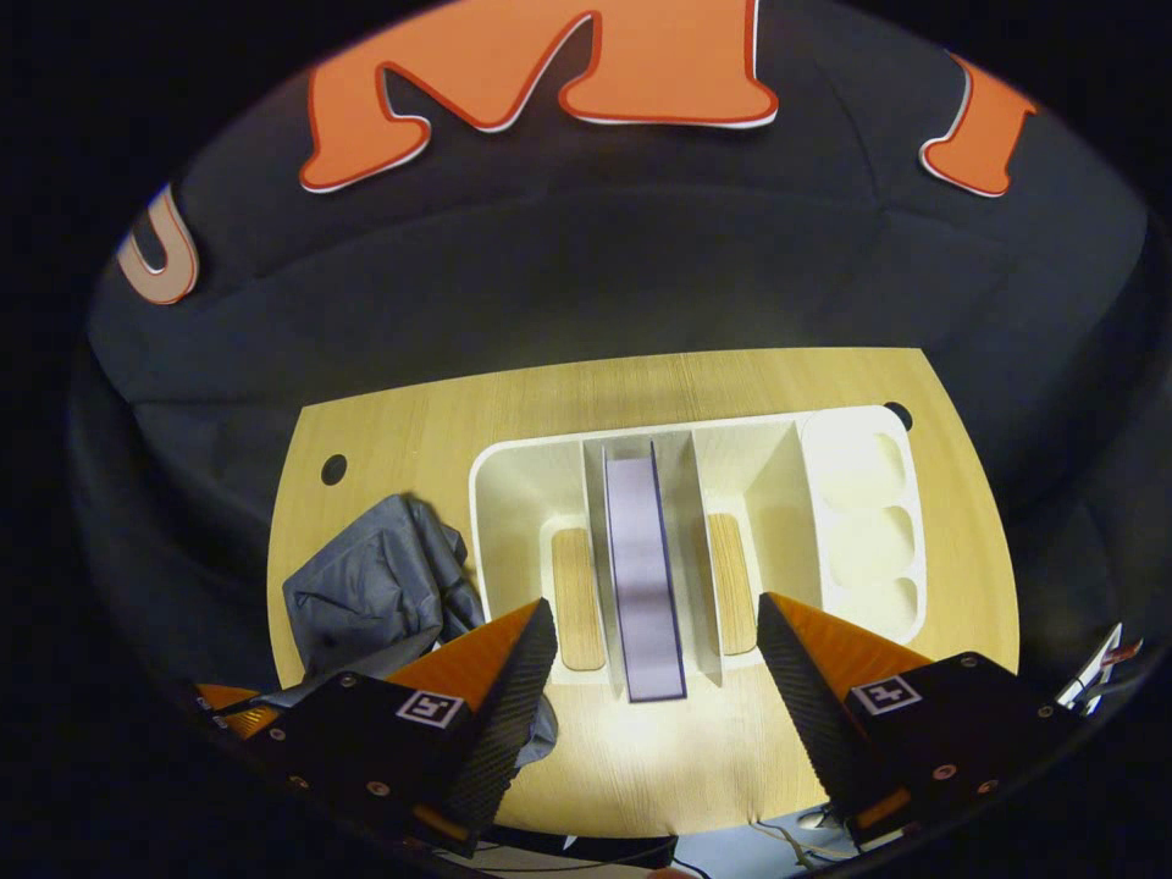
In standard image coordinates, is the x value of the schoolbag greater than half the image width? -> no
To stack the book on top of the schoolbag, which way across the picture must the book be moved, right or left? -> left
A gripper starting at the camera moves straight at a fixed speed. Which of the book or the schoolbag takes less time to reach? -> the book
